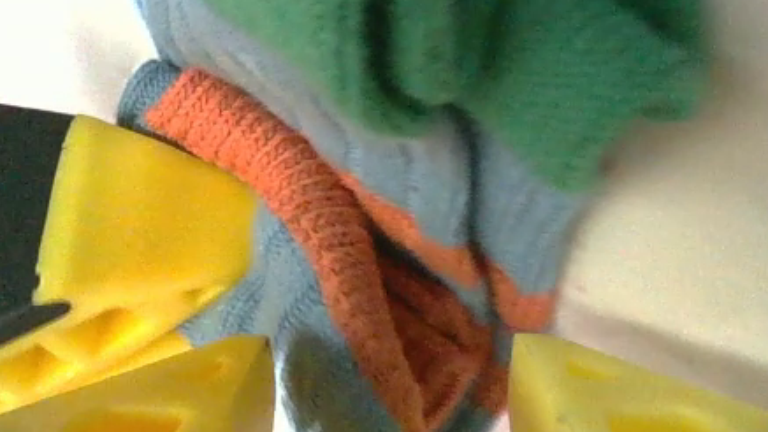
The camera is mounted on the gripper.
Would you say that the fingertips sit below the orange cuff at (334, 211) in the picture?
Yes.

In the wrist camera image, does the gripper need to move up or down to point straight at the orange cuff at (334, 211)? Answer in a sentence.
Going by the hand-eye camera, the hand must shift toward the orange cuff at (334, 211) up.

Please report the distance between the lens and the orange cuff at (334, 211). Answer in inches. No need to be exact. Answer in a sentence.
Seen from the camera, the orange cuff at (334, 211) lies at a depth of 4in.

